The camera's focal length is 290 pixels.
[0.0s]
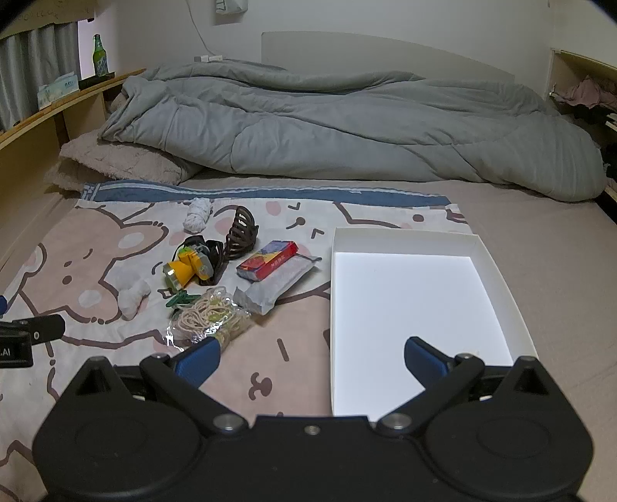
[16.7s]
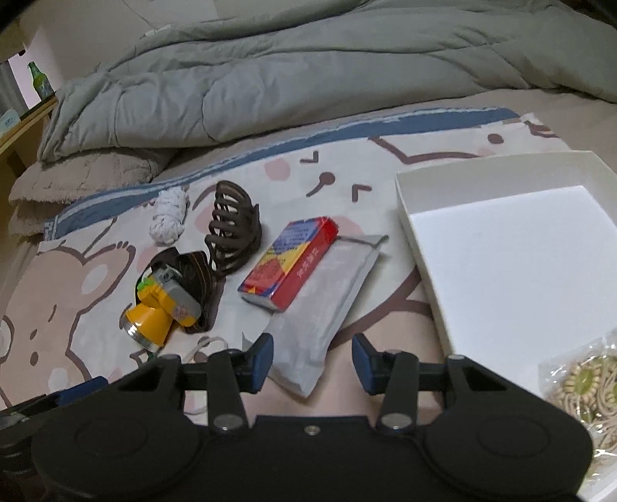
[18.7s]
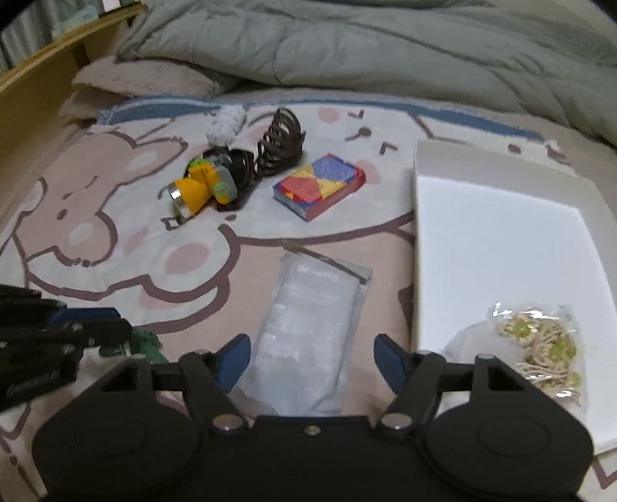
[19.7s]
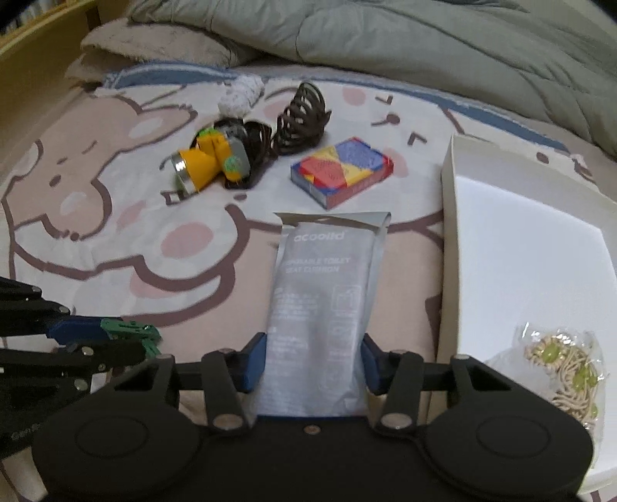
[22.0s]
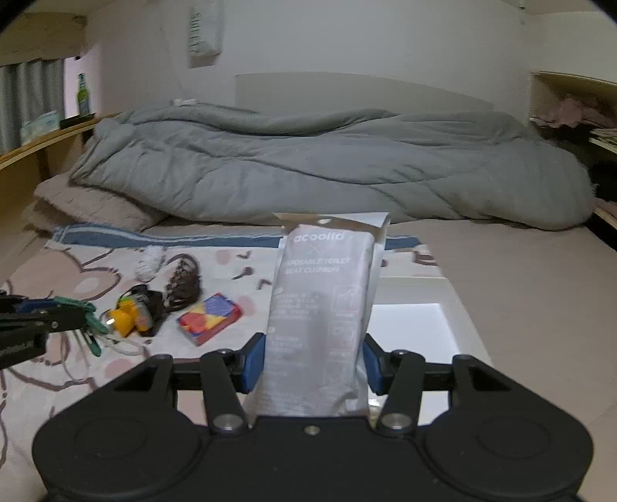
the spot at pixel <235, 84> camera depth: 99.4 cm
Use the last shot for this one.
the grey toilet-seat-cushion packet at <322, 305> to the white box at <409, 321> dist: 32.6 cm
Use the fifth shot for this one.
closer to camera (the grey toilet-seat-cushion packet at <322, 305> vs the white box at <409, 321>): the grey toilet-seat-cushion packet
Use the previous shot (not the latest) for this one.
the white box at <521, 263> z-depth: 22.0 cm
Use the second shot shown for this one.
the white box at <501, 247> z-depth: 21.8 cm
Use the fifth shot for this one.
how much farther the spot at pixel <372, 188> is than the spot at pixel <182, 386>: 62.8 cm
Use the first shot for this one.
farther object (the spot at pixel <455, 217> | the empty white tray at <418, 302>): the spot at pixel <455, 217>
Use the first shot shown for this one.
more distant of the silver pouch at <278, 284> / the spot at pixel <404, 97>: the spot at pixel <404, 97>
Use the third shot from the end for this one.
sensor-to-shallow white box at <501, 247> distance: 25.0 cm
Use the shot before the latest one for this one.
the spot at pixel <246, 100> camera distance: 34.1 cm
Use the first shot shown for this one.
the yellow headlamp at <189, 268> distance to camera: 43.7 cm
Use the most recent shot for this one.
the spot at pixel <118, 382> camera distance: 6.4 cm
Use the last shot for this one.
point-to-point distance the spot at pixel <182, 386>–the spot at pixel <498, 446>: 9.1 cm
